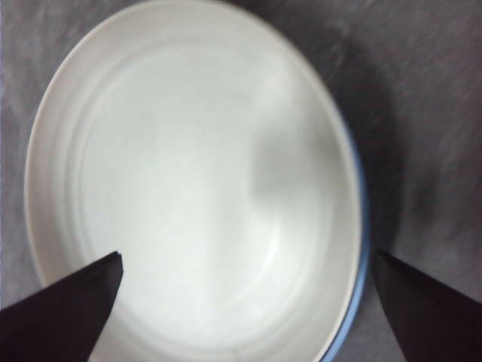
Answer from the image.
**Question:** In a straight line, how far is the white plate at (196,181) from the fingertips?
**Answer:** approx. 87 millimetres

